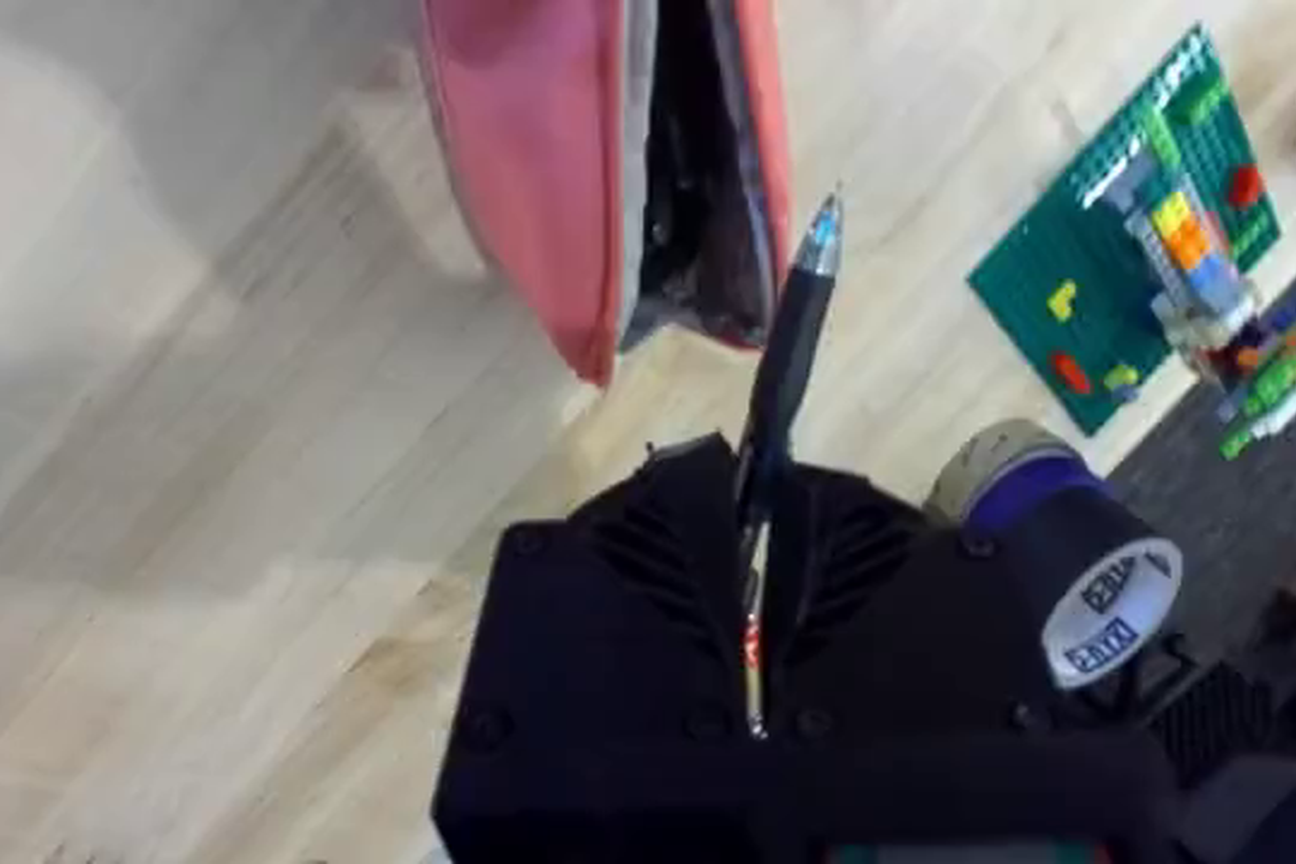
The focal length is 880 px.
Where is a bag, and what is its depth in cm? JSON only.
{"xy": [603, 97], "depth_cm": 22.7}
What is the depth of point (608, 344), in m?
0.258
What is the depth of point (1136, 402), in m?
0.527
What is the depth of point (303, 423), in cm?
31.6
